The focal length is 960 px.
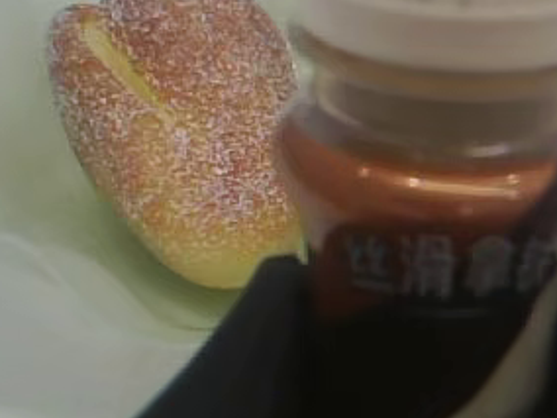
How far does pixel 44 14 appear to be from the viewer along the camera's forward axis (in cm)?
31.2

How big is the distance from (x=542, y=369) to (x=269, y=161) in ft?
0.467

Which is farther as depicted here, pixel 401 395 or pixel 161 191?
pixel 161 191

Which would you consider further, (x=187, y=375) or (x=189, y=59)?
(x=189, y=59)

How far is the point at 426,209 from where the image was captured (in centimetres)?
9.0

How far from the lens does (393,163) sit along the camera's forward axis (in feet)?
0.304

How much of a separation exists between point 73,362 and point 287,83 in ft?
0.281

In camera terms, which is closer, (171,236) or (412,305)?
(412,305)

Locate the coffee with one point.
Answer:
(450, 89)

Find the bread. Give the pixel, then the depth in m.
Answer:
(171, 118), 0.240 m

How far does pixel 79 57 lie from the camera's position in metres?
0.254

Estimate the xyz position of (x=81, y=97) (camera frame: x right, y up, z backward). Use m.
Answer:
(-0.049, 0.028, -0.250)

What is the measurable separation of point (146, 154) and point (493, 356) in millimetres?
156

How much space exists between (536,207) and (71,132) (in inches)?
7.37

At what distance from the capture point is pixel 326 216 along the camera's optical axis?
0.096 meters

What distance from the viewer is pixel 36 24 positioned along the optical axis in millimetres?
309

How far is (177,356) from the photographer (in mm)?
250

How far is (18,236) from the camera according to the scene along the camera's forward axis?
0.799 ft

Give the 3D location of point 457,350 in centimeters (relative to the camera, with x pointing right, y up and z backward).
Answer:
(1.8, -1.4, -9.6)
